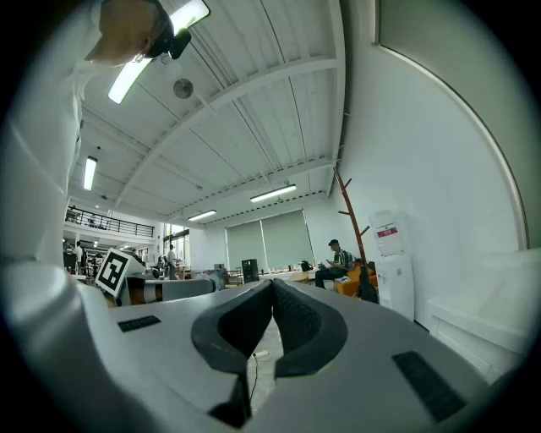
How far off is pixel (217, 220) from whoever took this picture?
around 5.13 meters

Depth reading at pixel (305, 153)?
around 2.42 meters

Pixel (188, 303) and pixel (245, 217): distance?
around 4.87 meters

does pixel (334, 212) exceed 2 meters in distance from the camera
yes

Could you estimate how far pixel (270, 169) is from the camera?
around 2.76 meters

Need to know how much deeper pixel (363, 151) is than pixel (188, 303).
around 1.38 meters

